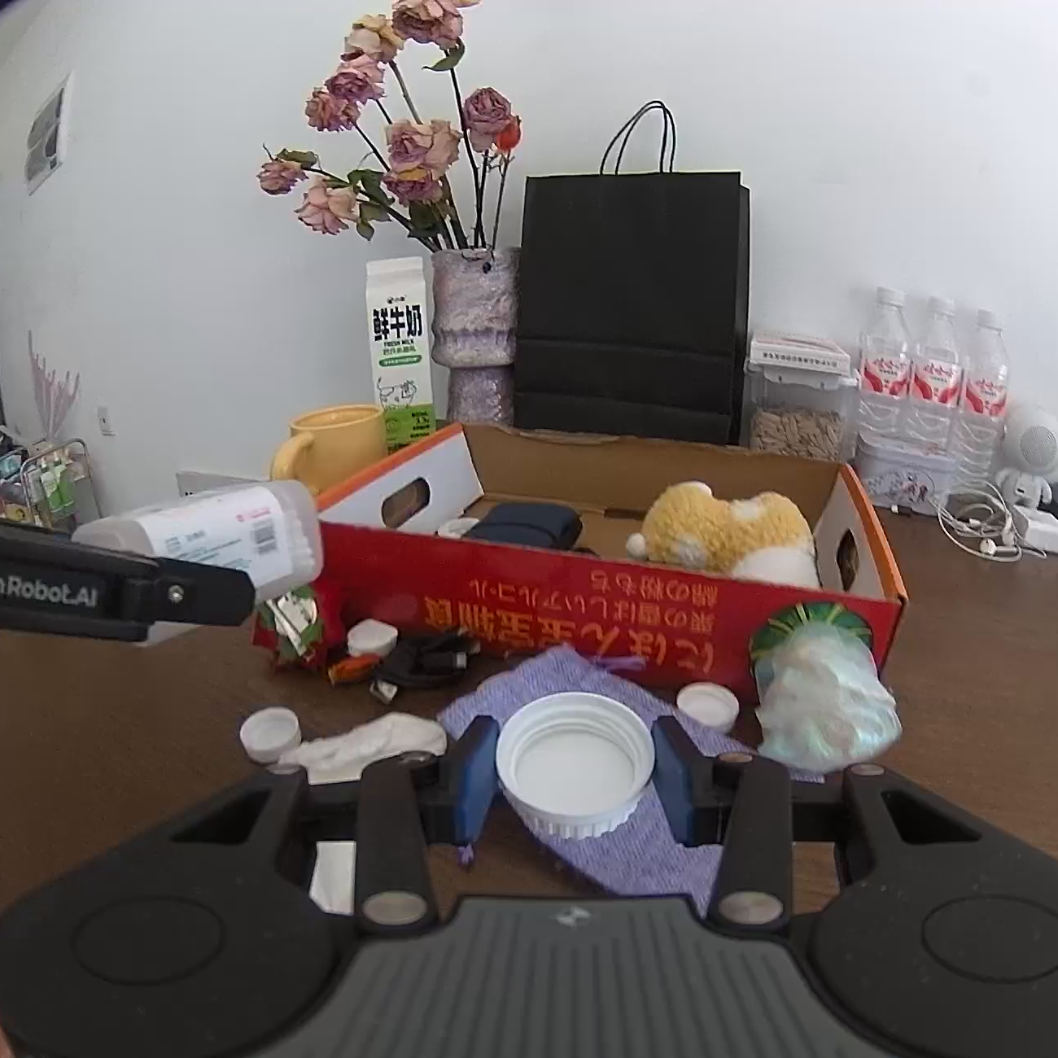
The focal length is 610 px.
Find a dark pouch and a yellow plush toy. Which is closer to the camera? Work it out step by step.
Dark pouch: pixel (526, 522), depth ≈ 40.0 cm
Yellow plush toy: pixel (726, 530), depth ≈ 33.4 cm
Compare the depths: 33.4 < 40.0
Closer to the camera: yellow plush toy
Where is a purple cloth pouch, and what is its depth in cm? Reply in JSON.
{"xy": [657, 863], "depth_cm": 20.3}
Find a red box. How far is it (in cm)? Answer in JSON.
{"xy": [575, 603], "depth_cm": 29.0}
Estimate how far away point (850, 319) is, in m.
0.600
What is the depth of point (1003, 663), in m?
0.317
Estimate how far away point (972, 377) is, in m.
0.534
